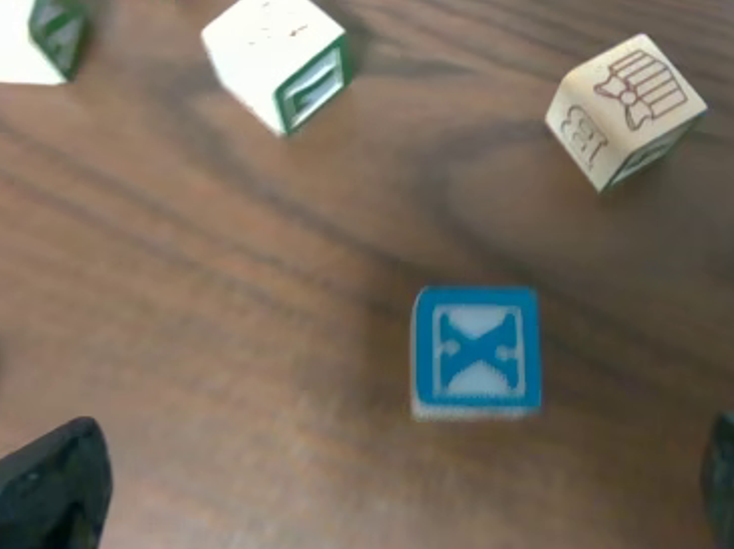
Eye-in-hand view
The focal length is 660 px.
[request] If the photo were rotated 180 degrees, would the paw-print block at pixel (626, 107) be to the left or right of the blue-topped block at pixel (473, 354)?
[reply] left
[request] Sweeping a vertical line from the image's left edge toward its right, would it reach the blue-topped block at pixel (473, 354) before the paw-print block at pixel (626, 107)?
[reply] yes
